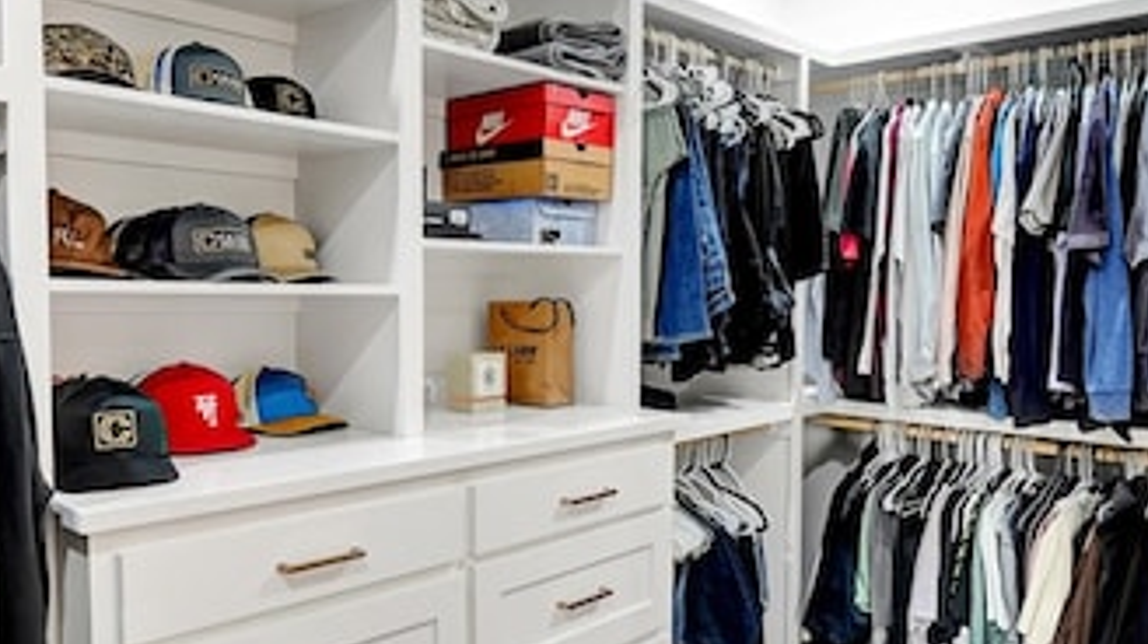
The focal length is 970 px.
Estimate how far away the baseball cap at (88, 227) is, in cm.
154.4
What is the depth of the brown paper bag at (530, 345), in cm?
223.2
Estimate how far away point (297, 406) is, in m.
1.849
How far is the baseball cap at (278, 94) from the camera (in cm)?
175.2
